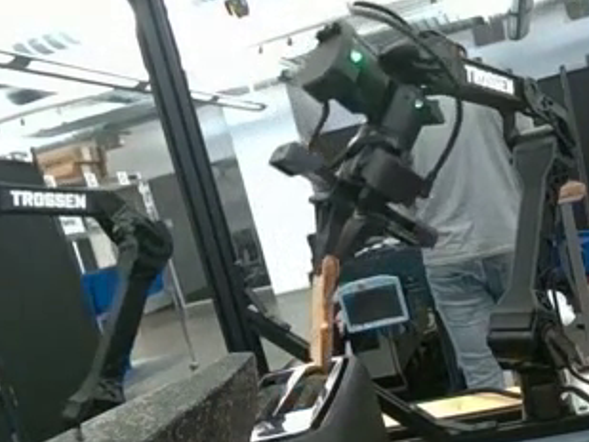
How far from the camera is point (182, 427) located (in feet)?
0.270

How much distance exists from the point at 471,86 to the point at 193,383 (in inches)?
25.66

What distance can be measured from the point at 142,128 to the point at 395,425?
14.411 ft

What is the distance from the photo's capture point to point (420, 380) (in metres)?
2.886

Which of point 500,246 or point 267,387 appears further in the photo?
point 500,246

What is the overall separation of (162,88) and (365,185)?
294 mm

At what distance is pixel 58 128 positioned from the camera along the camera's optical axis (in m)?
4.984

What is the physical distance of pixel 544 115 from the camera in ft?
2.464

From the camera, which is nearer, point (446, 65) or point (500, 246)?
point (446, 65)

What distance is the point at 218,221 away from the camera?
0.775 meters

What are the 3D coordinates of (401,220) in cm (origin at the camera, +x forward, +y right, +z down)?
(61.4, 10.9, -0.1)

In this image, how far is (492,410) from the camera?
0.750 m

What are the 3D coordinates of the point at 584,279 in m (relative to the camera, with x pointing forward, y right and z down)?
(2.897, 1.468, 0.288)

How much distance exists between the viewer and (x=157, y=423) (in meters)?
0.079

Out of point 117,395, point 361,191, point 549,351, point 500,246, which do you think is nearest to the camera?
point 361,191

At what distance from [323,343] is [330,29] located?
1.013ft

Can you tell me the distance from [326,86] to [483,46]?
4.449 metres

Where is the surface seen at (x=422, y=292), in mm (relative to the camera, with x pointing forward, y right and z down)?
(2710, 579, 321)

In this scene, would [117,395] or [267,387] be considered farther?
[117,395]

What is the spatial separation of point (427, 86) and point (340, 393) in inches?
12.82

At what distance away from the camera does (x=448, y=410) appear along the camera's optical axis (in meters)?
0.811

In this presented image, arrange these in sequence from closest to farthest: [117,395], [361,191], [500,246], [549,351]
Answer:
1. [361,191]
2. [549,351]
3. [117,395]
4. [500,246]

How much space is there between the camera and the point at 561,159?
0.758 m
